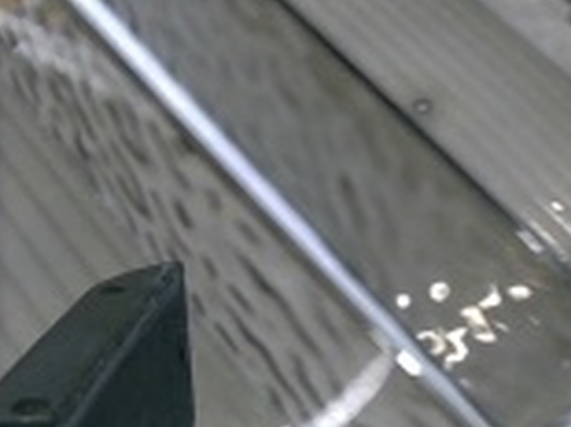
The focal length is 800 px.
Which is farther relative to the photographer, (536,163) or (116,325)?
(536,163)

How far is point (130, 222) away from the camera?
263mm

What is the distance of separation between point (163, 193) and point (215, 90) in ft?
0.253

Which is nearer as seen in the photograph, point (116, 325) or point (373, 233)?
point (116, 325)

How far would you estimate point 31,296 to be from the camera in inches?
9.86

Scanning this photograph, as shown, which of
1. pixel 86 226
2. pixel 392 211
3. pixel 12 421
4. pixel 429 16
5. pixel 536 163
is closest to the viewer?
pixel 12 421

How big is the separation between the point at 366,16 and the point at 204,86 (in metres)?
0.094

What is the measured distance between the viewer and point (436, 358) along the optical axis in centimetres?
24.5

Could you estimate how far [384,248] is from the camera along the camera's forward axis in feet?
0.796

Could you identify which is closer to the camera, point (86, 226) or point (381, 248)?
point (381, 248)

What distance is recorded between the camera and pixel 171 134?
20.2 centimetres

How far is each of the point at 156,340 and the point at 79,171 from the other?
0.658 ft

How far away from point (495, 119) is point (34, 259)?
0.597ft

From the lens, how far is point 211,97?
0.974ft

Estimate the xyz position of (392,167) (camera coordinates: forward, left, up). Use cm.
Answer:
(22.1, -3.0, 1.3)

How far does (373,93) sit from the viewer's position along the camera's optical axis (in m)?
0.214

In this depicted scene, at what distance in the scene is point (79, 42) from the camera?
22.7cm

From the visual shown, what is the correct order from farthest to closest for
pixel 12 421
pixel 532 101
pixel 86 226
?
pixel 532 101 > pixel 86 226 > pixel 12 421

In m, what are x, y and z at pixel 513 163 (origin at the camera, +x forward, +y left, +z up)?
(0.306, -0.090, 0.020)

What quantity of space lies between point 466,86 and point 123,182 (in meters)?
0.155

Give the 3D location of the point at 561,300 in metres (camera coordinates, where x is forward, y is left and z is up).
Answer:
(0.184, -0.066, -0.021)

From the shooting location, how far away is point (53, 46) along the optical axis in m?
0.245

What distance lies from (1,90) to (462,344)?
187 mm
